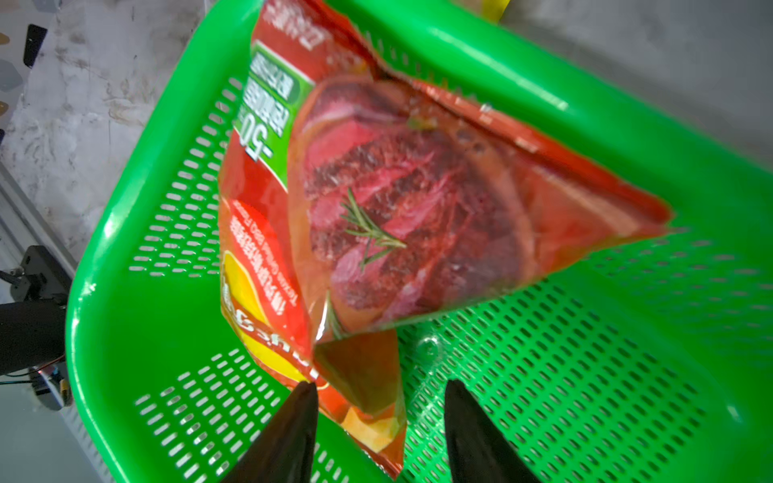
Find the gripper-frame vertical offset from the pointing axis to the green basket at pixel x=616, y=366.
down: 1.8 inches

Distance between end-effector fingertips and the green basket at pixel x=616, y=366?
6.1 inches

